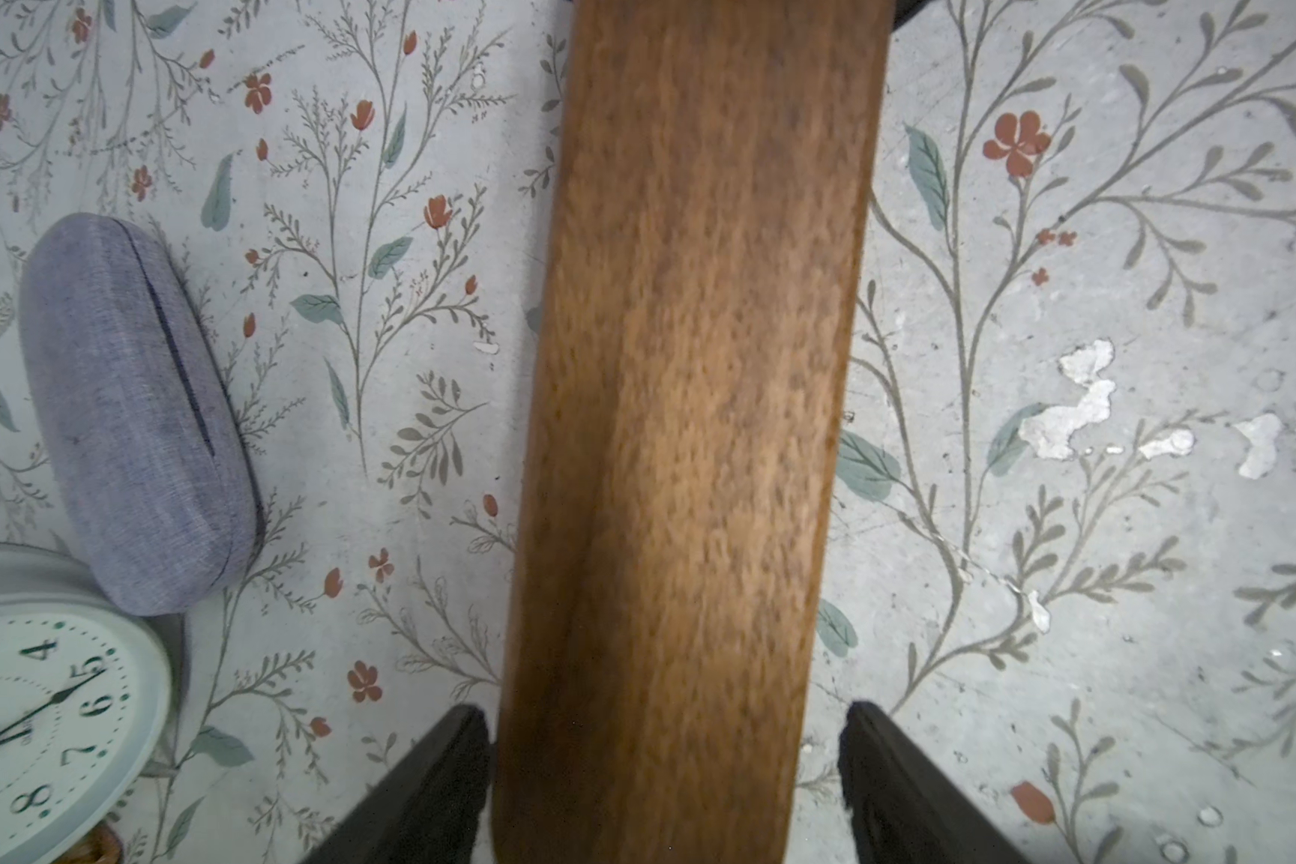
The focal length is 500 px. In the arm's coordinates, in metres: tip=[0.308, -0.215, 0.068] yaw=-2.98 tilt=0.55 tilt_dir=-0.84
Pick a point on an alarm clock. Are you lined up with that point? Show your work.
Alarm clock: pixel (79, 660)
Where the gripper would land: (740, 620)
Error right in the image ~ -0.231 m
Error up in the image ~ -0.022 m
Image right, in the arm's axes = (cos(yaw), sin(yaw)) = (cos(-2.98), sin(-2.98)) = (-0.987, -0.161)
Image up, in the arm's axes = (-sin(yaw), cos(yaw)) = (0.161, -0.987)
Move = error right * image right + error up * image up = -0.231 * (-0.987, -0.161) + (-0.022) * (0.161, -0.987) = (0.224, 0.059) m
New position = tip + move = (0.308, -0.215) + (0.224, 0.059) = (0.532, -0.156) m
Distance to move = sqrt(0.224**2 + 0.059**2) = 0.232 m
Lined up (within 0.02 m)? 0.232 >= 0.02, so no
